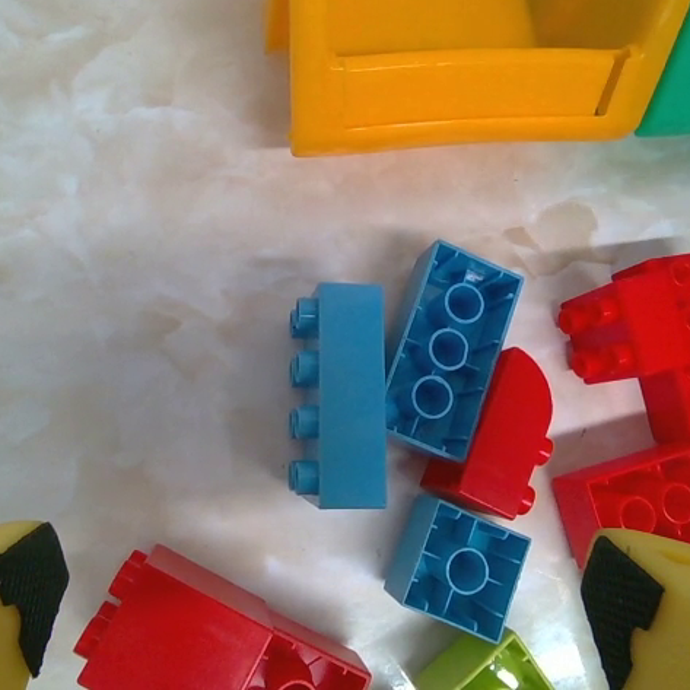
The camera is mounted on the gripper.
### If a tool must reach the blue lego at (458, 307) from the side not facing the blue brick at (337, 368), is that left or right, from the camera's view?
right

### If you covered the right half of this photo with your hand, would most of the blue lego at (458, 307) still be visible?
no

